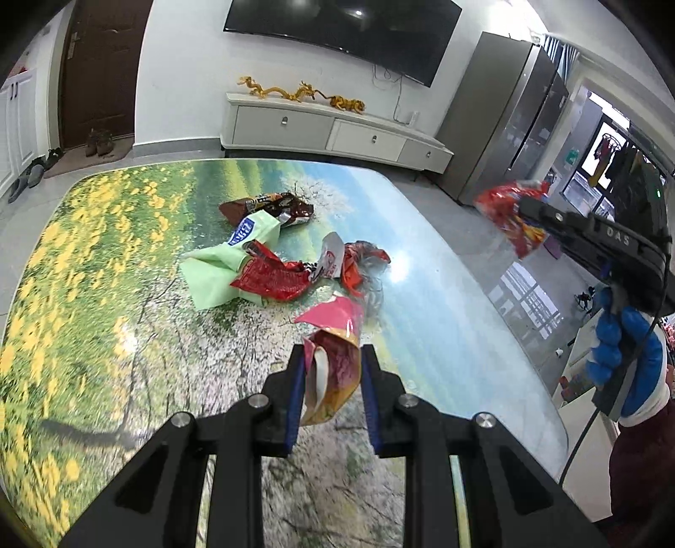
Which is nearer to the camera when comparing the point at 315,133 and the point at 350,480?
the point at 350,480

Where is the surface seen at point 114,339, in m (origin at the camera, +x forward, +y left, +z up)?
(0.142, 0.168, -0.043)

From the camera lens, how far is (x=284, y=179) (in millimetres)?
364

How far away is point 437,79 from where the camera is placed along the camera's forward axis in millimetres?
1541

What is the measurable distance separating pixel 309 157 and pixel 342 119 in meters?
0.38

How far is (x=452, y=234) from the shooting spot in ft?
5.08

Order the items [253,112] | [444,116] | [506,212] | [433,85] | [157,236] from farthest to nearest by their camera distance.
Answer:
[444,116], [433,85], [253,112], [157,236], [506,212]

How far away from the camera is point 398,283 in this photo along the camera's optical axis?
0.28m

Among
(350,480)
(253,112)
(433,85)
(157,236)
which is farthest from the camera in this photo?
(433,85)

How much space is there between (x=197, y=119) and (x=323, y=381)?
1777mm

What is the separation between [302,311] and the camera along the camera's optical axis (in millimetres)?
217

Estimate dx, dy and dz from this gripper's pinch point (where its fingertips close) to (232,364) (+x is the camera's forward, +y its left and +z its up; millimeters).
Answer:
(36, 71, -22)

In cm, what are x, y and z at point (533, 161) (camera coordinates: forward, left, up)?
(186.6, -207.4, 128.1)

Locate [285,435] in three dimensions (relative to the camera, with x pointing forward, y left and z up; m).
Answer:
(0.067, 0.014, -0.045)

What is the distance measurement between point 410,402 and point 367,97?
6.723 ft

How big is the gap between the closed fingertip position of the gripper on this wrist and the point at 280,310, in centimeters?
9.2

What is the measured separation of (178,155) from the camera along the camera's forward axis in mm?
1276

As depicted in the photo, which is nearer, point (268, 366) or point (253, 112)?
point (268, 366)

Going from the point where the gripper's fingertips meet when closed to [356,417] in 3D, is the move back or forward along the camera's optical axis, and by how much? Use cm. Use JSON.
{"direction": "forward", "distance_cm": 3.6}

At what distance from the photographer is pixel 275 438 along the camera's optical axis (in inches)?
2.55

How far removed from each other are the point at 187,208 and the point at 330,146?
4.824ft

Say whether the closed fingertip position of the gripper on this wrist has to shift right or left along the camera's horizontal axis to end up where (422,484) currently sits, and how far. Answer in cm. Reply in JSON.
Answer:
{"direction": "right", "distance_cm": 2.1}

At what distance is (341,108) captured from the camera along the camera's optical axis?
1.43 meters

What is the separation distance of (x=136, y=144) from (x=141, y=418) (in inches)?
71.88

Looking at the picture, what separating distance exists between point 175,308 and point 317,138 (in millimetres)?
1531

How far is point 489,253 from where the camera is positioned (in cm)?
157.8

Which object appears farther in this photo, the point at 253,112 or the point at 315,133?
the point at 315,133
